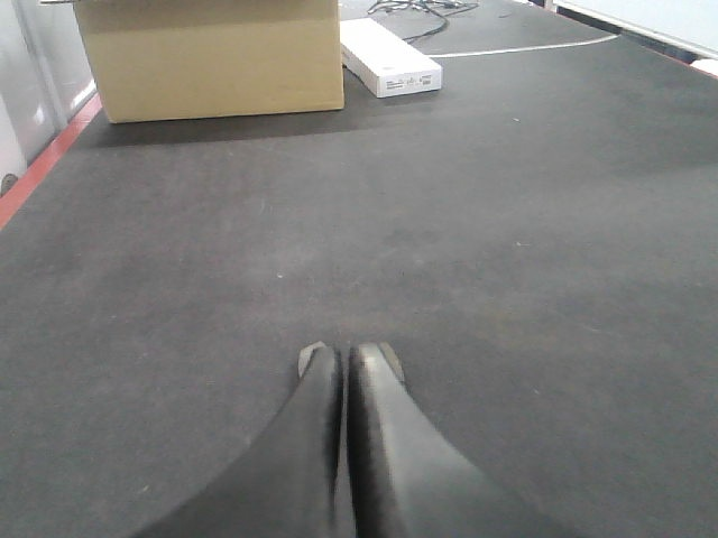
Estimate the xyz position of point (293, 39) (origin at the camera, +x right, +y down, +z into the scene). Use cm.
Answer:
(-9.3, -36.9, 100.0)

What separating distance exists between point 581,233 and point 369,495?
64.1 cm

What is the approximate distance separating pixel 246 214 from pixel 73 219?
23.3cm

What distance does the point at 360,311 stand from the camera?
0.558m

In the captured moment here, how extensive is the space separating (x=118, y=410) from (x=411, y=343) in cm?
25.7

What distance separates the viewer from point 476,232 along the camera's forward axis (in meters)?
0.672

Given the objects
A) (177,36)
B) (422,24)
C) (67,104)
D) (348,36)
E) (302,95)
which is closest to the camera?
(177,36)

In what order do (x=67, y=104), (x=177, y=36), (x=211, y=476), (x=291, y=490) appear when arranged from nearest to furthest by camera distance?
(x=291, y=490) → (x=211, y=476) → (x=177, y=36) → (x=67, y=104)

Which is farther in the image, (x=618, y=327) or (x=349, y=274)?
(x=349, y=274)

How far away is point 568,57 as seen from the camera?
1309 mm

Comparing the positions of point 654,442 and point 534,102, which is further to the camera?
point 534,102

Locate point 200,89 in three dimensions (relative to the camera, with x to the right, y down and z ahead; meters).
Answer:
(-0.268, -0.290, 1.036)

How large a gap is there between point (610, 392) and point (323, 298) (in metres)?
0.275

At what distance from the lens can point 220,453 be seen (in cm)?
42.3

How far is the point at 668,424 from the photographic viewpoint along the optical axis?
42.1 centimetres

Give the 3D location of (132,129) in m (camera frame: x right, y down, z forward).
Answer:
(-0.398, -0.218, 1.050)

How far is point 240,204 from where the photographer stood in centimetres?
76.6

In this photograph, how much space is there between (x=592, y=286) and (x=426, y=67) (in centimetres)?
70.3

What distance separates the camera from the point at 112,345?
20.93 inches

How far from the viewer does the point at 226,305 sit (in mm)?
576

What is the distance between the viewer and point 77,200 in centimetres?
80.4

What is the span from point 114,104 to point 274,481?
3.578ft

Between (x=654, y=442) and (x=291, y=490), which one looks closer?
(x=291, y=490)
